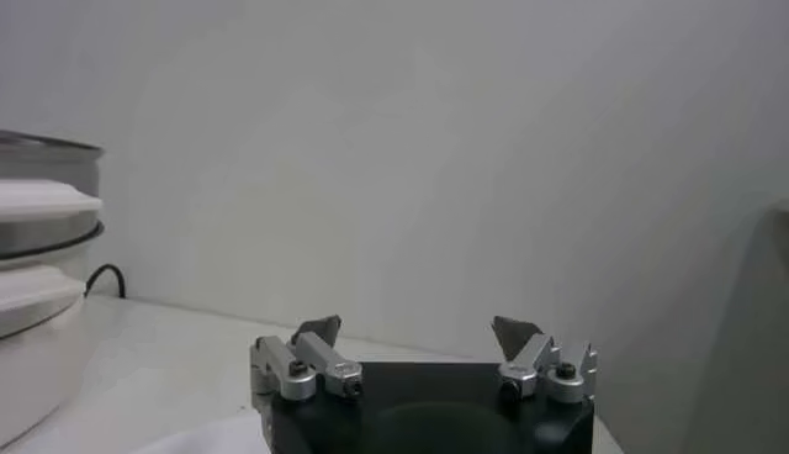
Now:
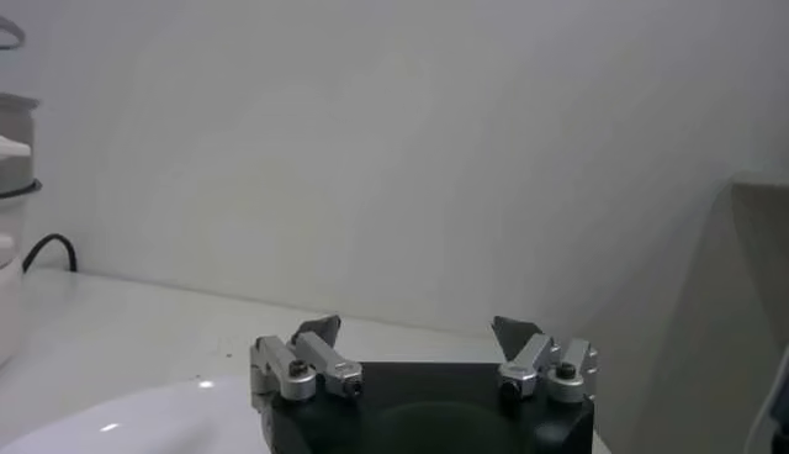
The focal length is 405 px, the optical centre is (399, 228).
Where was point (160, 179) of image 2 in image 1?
[202, 212]
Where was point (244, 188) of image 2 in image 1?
[281, 219]
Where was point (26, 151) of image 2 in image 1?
[98, 204]
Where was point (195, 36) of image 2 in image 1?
[235, 78]
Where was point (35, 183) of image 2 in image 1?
[98, 225]
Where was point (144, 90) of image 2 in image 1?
[189, 129]
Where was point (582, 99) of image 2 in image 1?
[613, 128]
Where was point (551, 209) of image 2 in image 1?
[583, 237]
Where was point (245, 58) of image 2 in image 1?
[282, 97]
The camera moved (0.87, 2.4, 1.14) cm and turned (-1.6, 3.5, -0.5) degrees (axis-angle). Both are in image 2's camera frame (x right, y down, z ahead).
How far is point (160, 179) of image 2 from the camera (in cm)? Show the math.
Match in image 1: (202, 212)
Lens distortion: small
With the camera's turn undone = (202, 212) rotated by (1.6, -3.5, 0.5) degrees = (170, 198)
Shift in y = 198 - 179 = 19 px
Pixels from centre = 198 - 228 = -30 px
Depth = (focal length × move down - pixels from centre × move ahead) / shift = (405 × 2.4 - (-30) × 1.14) / 19 = (972 - (-34.2)) / 19 = 1006.2 / 19 = 53.0 cm
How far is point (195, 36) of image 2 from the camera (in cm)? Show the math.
Match in image 1: (235, 78)
Lens distortion: small
With the camera's turn undone = (235, 78) rotated by (1.6, -3.5, 0.5) degrees = (205, 59)
Shift in y = 59 - 36 = 23 px
Pixels from centre = 59 - 228 = -169 px
Depth = (focal length × move down - pixels from centre × move ahead) / shift = (405 × 2.4 - (-169) × 1.14) / 23 = (972 - (-192.66)) / 23 = 1164.66 / 23 = 50.6 cm
